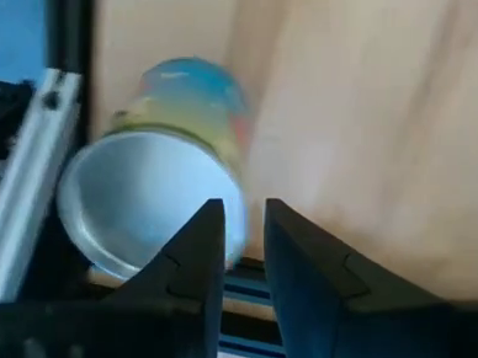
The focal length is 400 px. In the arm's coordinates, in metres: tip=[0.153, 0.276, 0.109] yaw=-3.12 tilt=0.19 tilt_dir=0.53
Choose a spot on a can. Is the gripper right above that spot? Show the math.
Can: at (162, 164)
Where the gripper would land: (271, 85)
Gap right in the image ≈ -0.032 m
Gap up in the image ≈ 0.002 m
Image right, in the arm's axes = (cos(yaw), sin(yaw)) = (cos(-3.12), sin(-3.12)) = (-1.000, -0.022)
Image up, in the arm's axes = (-sin(yaw), cos(yaw)) = (0.022, -1.000)
Move = gap right · image right + gap up · image up = -0.032 · (-1.000, -0.022) + 0.002 · (0.022, -1.000) = (0.032, -0.001) m
Goal = tip + move = (0.153, 0.276) + (0.032, -0.001) = (0.185, 0.275) m
Distance to move = √(0.032² + (-0.001)²) = 0.032 m
Lined up (within 0.02 m)? 0.032 ≥ 0.02, so no
